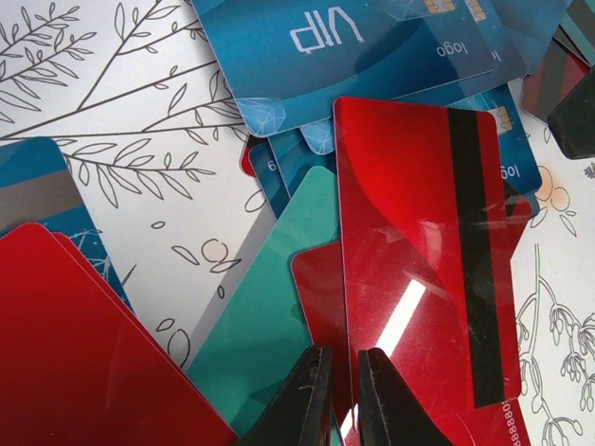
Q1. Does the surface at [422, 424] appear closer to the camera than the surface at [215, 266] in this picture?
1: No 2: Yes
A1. 2

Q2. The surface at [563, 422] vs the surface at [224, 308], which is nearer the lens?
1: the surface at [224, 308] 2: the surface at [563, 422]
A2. 1

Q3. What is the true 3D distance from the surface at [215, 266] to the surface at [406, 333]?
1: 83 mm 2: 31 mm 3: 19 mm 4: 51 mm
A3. 4

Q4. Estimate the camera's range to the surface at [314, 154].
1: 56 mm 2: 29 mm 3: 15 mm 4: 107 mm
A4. 4

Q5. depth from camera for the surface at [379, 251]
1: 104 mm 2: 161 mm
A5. 1

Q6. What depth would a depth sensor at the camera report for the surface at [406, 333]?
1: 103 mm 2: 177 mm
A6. 1

